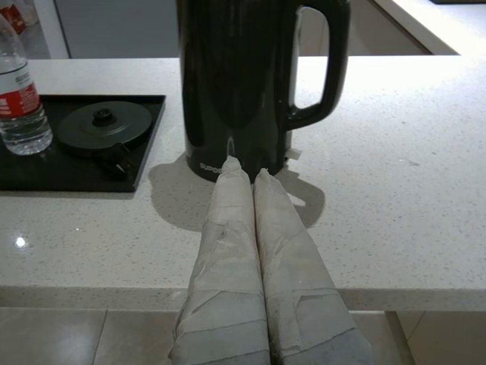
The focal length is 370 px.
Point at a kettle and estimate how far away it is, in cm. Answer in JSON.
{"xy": [240, 82], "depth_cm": 38.3}
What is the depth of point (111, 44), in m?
1.830
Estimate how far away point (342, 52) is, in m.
0.354
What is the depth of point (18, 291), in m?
0.362
